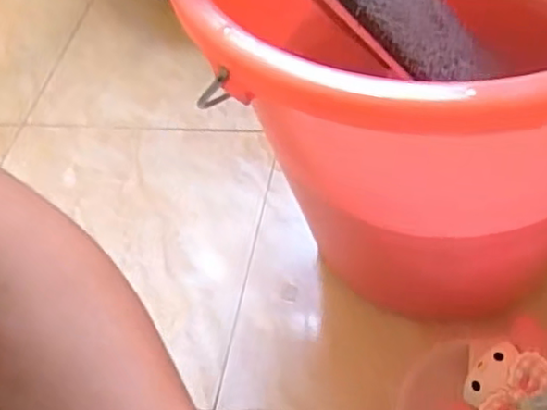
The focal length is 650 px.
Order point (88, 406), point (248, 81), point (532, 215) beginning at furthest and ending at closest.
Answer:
point (532, 215) → point (248, 81) → point (88, 406)

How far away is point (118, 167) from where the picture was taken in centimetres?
73.0

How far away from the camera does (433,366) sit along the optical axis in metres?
0.492

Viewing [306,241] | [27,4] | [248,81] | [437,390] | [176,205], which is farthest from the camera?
[27,4]

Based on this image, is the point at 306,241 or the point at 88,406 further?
the point at 306,241

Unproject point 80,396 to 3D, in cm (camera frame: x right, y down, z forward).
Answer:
(-7.1, 7.2, 26.0)

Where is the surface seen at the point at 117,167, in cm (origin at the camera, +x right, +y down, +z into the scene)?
(-16.5, -4.2, 73.3)

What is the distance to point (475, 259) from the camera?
16.40 inches

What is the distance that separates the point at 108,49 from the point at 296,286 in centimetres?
41.4

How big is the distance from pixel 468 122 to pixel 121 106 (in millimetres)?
562

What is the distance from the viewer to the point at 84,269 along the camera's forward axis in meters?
0.286

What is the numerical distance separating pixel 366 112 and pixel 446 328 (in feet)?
0.934

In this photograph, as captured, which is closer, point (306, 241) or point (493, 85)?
point (493, 85)

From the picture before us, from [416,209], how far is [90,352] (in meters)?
0.186

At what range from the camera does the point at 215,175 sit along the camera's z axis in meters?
0.668

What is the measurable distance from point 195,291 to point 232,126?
19.1 centimetres

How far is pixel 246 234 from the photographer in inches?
24.57

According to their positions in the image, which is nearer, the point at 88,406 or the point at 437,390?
the point at 88,406

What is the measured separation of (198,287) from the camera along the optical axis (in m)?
0.615

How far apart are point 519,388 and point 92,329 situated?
0.860 ft

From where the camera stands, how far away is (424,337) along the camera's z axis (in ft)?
1.678

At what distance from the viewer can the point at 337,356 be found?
0.535 metres

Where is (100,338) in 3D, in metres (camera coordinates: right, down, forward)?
(-0.068, 0.053, 0.275)
